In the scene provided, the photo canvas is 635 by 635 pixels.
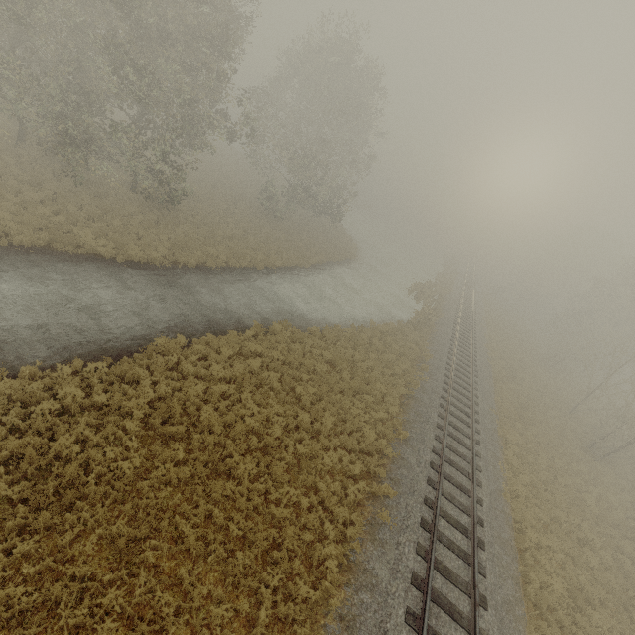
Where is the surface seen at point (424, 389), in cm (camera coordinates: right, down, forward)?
(635, 428, 1889)

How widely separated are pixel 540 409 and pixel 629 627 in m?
14.6

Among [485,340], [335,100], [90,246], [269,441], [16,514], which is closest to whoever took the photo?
[16,514]

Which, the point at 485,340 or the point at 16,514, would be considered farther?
the point at 485,340

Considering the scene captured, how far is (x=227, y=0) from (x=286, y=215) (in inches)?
796

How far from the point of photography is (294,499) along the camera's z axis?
995 centimetres

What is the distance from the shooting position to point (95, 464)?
8594 millimetres

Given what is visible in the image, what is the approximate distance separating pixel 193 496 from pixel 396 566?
638cm

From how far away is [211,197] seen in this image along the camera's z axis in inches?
1180

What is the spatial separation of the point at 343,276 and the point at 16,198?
23.2 m

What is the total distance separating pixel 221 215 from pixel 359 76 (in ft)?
59.8

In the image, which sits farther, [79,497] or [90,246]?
[90,246]

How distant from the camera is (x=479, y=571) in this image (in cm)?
1048

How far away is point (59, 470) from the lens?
7.95m

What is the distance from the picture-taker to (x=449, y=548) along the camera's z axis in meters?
10.7

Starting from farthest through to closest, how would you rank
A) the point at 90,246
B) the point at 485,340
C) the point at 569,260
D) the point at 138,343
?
1. the point at 569,260
2. the point at 485,340
3. the point at 90,246
4. the point at 138,343

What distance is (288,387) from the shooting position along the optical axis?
1438 centimetres

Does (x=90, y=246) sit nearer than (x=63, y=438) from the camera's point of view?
No

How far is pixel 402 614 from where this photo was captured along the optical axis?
8484 mm

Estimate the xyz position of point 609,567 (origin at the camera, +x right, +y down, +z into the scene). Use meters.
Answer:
(13.02, 11.12, 14.15)

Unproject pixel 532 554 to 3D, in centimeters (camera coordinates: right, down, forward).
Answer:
(867, 956, 1282)
